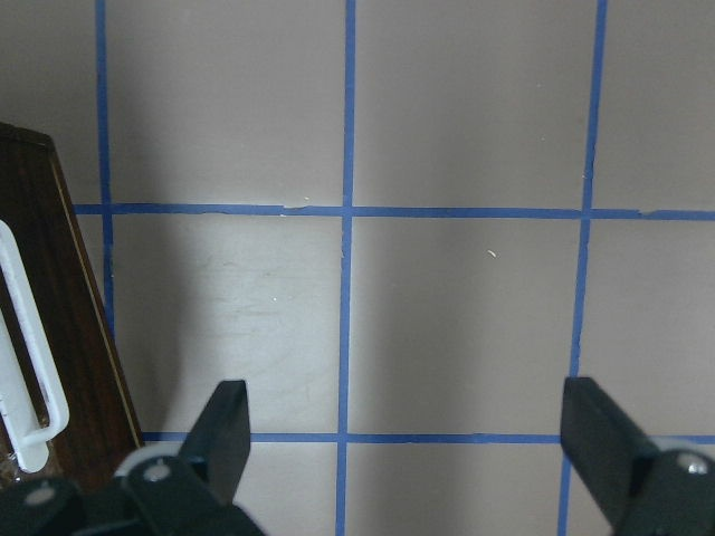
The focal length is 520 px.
Q1. how much do we translate the arm in the plane perpendicular to the gripper's axis to target the white bar handle at (28, 438)
A1. 247 mm left, 118 mm down.

